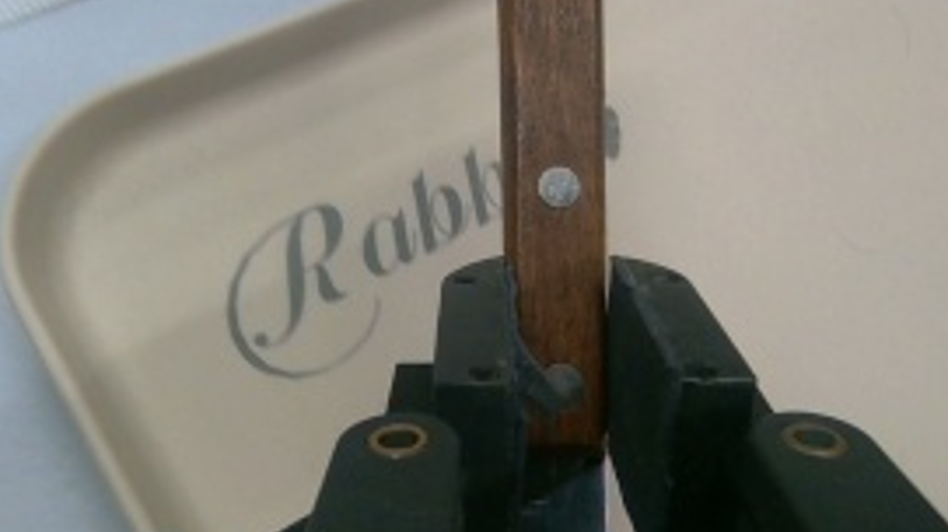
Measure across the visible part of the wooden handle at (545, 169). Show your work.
Actual size ≈ 1.2 cm
Edges: (506, 170), (604, 168)
Size in pixels = √((604 - 506)² + (170 - 168)²) = 98 px
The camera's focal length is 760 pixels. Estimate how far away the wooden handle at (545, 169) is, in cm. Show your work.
Distance = focal length · actual size / size in pixels = 760 · 1.2 / 98 = 9.3 cm
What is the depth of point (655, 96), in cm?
18.4
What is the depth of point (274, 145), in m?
0.16
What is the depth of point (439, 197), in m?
0.16
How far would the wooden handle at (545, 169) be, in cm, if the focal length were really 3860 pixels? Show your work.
Distance = focal length · actual size / size in pixels = 3860 · 1.2 / 98 = 47.3 cm
